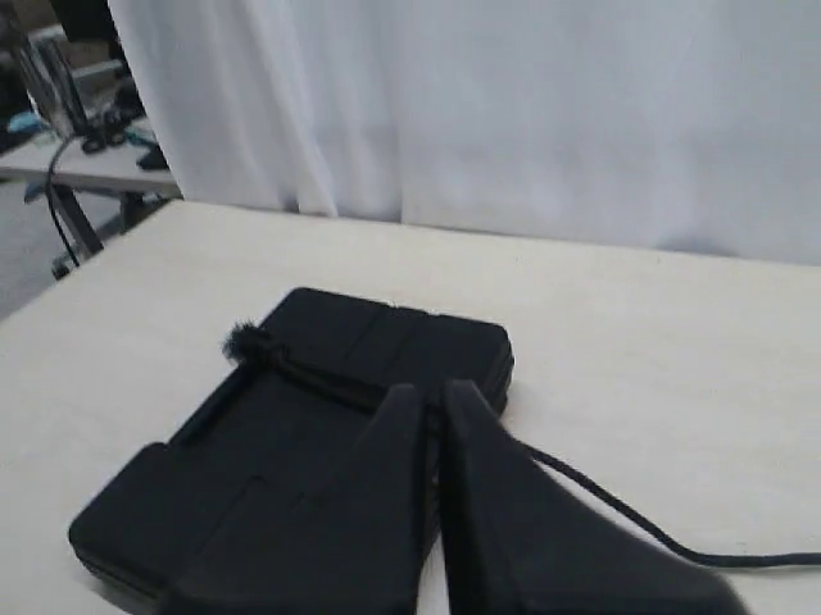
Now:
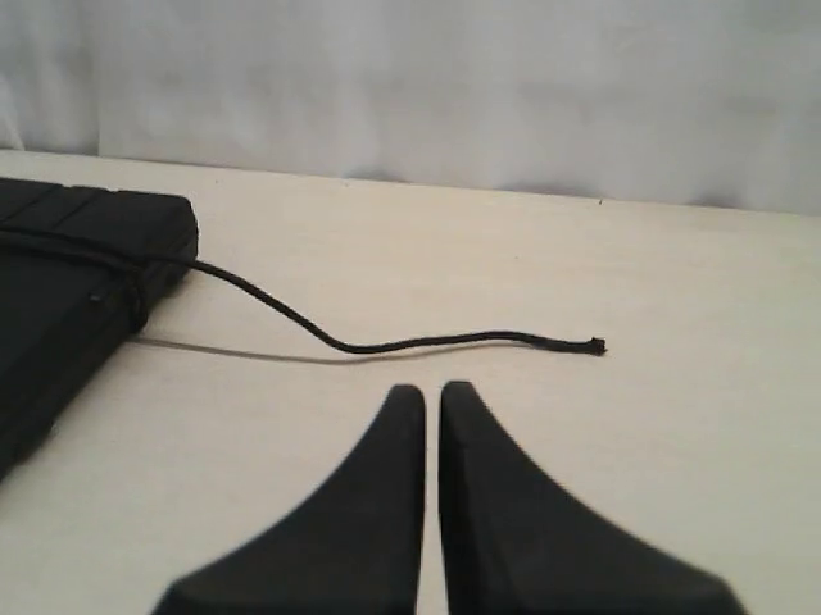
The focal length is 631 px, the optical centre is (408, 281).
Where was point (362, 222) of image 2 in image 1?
[686, 322]
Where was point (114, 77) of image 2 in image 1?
[419, 153]
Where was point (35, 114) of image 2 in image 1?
[348, 186]
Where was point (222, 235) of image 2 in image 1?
[530, 338]
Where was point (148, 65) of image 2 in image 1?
[451, 141]
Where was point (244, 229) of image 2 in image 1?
[552, 331]
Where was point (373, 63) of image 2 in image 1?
[705, 129]
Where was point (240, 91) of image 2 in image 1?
[543, 163]
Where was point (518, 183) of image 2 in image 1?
out of view
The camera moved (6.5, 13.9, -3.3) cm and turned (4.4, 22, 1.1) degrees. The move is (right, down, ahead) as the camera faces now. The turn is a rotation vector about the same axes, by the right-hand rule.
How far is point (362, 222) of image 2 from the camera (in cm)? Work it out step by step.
In image 1: (686, 322)
Lens distortion: small
Without the rotation = (686, 322) rotated by (-4.4, -22, -1.1) degrees = (430, 363)
Parallax in y = 363 - 222 = 141 px
Pixels from centre = 363 - 281 = 82 px
Depth = (focal length × move down - pixels from centre × move ahead) / parallax = (631 × 13.9 - 82 × (-3.3)) / 141 = (8770.9 - (-270.6)) / 141 = 9041.5 / 141 = 64.1 cm
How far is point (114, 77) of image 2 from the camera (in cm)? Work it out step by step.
In image 1: (419, 153)
Lens distortion: small
Without the rotation = (419, 153) rotated by (-4.4, -22, -1.1) degrees = (165, 198)
Parallax in y = 198 - 77 = 121 px
Pixels from centre = 198 - 281 = -83 px
Depth = (focal length × move down - pixels from centre × move ahead) / parallax = (631 × 13.9 - (-83) × (-3.3)) / 121 = (8770.9 - 273.9) / 121 = 8497 / 121 = 70.2 cm
